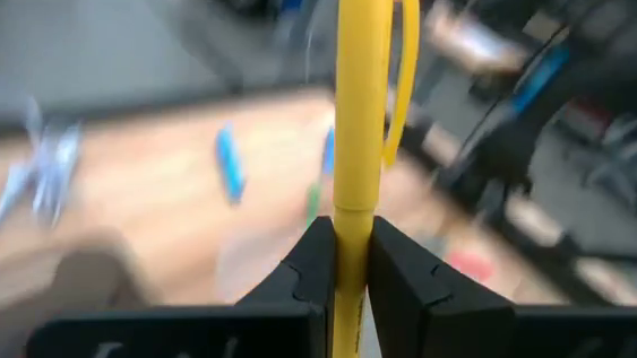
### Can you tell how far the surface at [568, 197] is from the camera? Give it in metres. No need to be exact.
2.97 m from the camera.

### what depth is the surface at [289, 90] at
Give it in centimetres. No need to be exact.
75 cm or so.

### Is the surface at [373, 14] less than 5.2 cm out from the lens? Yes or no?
No

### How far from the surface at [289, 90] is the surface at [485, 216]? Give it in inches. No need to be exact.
Approximately 18 in.

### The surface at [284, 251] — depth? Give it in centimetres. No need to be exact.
I'd estimate 47 cm.

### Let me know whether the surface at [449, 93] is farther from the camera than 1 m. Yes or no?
Yes

